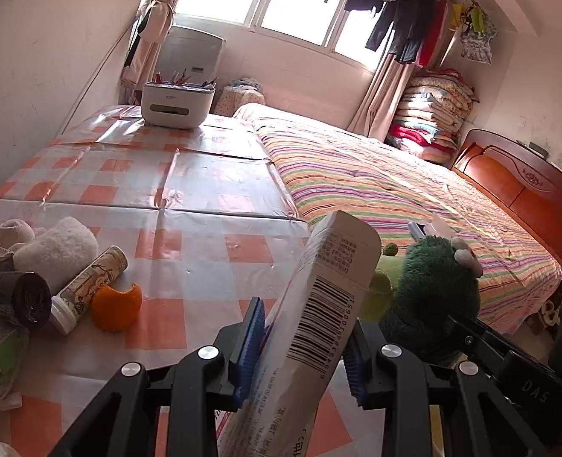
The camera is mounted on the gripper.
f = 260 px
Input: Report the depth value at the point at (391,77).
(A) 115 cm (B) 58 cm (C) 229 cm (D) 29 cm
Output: C
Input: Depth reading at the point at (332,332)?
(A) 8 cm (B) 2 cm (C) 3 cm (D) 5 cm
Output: A
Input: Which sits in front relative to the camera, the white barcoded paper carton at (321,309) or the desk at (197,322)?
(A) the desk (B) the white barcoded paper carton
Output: B
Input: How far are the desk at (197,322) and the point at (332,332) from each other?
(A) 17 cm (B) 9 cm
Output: A
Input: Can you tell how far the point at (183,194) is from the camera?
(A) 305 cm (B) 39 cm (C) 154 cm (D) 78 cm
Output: B
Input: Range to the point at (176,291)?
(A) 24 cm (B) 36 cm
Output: A
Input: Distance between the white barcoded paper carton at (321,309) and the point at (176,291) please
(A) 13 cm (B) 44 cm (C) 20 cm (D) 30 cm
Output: C
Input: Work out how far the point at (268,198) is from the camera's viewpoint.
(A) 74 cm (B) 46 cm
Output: B
